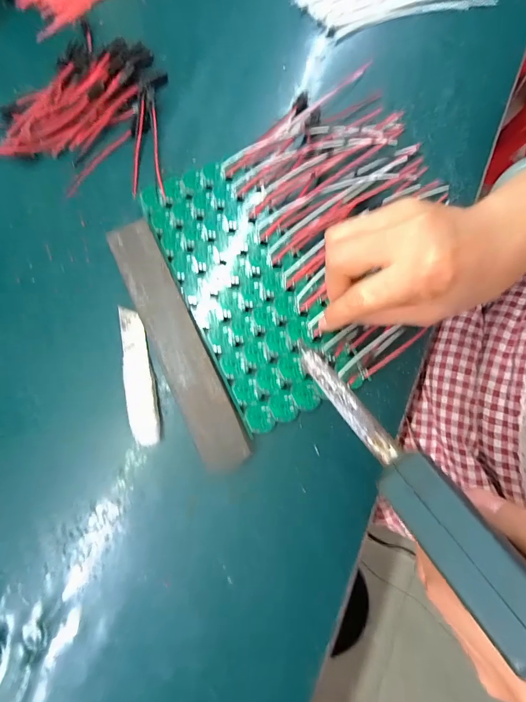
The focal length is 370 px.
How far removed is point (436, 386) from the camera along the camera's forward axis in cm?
31.4

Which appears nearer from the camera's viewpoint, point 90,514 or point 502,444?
point 90,514

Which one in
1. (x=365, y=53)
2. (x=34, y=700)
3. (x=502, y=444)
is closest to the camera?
(x=34, y=700)

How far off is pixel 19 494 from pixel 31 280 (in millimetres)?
160

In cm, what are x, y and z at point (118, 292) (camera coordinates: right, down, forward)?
(-12.0, -4.9, 30.5)

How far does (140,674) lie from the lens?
233mm

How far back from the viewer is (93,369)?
29.4cm

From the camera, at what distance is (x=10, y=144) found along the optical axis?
1.031 ft

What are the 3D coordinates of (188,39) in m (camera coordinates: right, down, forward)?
(-0.073, -0.303, 0.355)

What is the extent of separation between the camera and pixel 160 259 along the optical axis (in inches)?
11.07

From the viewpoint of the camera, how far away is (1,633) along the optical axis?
9.51 inches

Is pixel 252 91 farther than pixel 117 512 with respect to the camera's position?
Yes

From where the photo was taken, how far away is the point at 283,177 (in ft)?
0.980

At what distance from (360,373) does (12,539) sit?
0.268 meters

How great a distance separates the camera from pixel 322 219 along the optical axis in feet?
0.956

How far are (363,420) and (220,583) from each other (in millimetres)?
154

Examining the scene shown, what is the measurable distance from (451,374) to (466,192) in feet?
0.508

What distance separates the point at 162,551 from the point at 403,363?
0.222 metres

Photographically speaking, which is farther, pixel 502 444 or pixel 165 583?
pixel 502 444

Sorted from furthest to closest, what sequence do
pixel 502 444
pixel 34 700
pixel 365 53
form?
pixel 365 53
pixel 502 444
pixel 34 700

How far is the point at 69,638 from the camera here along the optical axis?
0.780 feet

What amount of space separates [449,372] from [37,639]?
356 millimetres

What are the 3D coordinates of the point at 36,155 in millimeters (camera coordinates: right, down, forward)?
(-195, -169, 315)
